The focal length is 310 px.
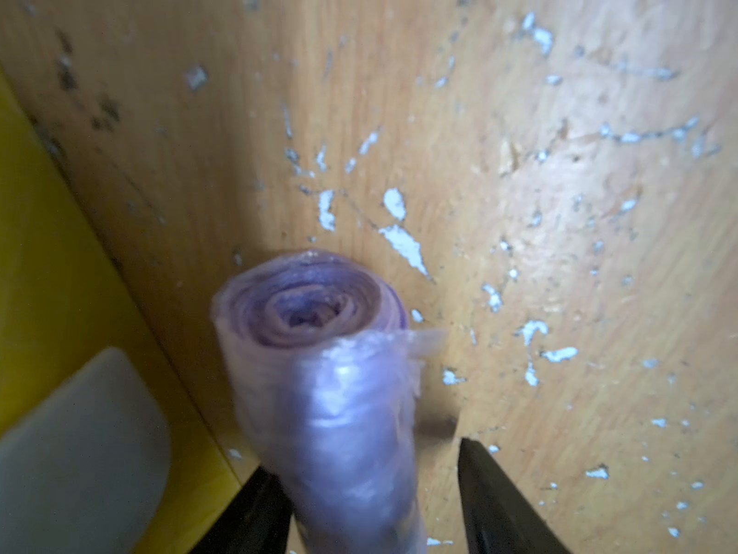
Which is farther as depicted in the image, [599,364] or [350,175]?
[599,364]

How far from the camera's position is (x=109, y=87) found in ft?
0.19

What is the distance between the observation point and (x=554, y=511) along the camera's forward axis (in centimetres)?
12.0

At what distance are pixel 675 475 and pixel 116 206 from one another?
0.19 meters

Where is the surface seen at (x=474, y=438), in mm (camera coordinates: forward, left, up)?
(102, -35, -50)

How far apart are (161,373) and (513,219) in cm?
9.8

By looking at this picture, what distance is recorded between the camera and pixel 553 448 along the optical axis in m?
0.10

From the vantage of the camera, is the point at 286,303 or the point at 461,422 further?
the point at 461,422

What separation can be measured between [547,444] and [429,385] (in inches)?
1.88

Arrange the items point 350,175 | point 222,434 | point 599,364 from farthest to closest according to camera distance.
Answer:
point 222,434
point 599,364
point 350,175

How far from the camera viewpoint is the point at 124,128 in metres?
0.06

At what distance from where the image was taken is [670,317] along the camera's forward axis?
0.08 meters

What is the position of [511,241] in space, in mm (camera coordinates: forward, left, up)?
(70, -32, 7)

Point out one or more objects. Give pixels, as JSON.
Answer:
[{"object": "lavender roll", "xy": [325, 384]}]

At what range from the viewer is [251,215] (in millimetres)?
70

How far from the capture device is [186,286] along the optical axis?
0.08 m

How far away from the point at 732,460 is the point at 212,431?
0.17 meters

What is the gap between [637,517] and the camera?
0.393 feet
